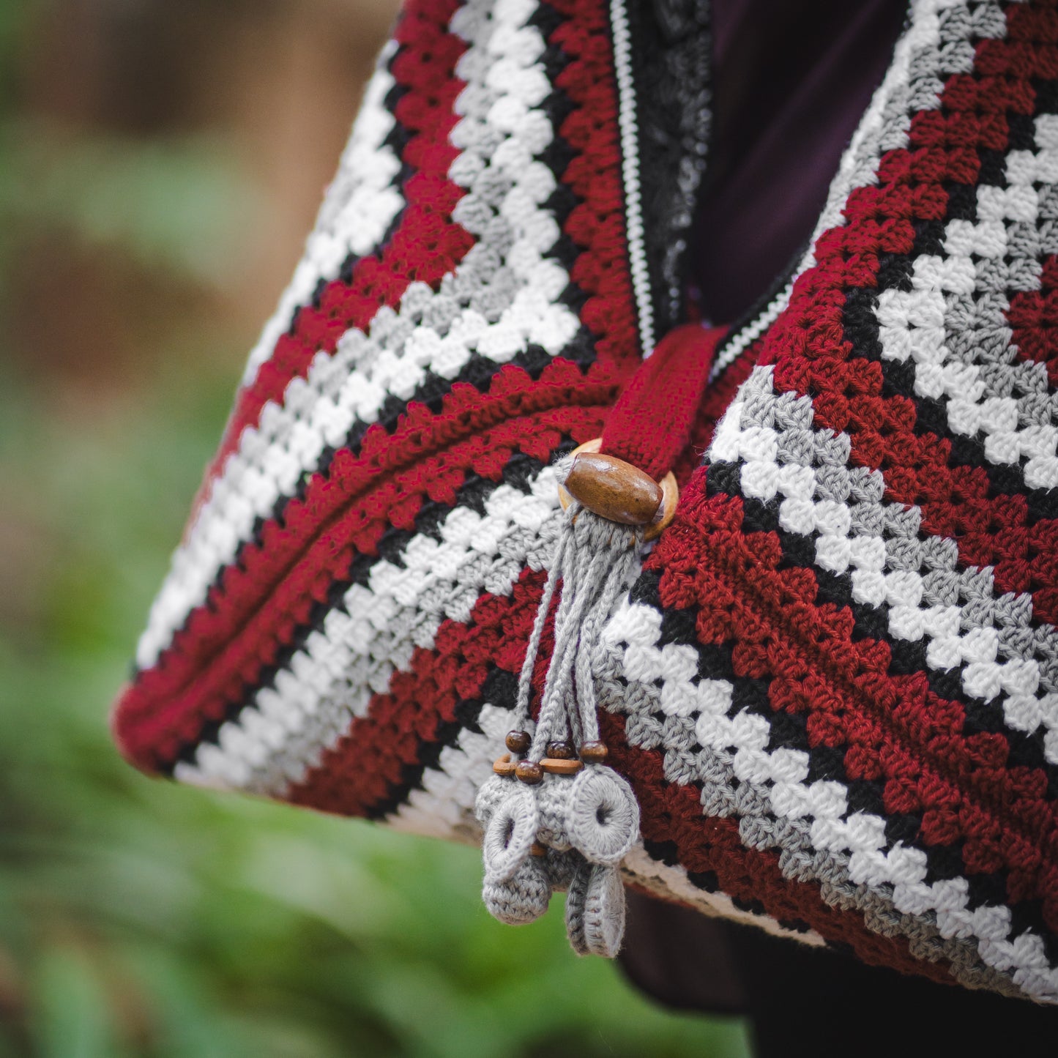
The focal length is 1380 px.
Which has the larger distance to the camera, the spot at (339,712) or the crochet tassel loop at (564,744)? the spot at (339,712)
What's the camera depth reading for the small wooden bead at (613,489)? 47.8 cm
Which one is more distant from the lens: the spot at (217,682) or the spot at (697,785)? the spot at (217,682)
